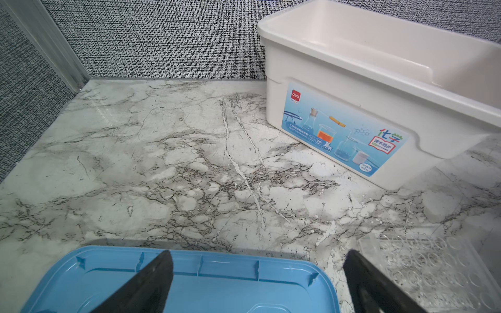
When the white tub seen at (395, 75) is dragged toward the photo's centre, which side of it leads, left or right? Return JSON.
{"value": "left"}
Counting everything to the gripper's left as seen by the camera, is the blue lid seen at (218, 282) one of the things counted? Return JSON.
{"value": "yes"}
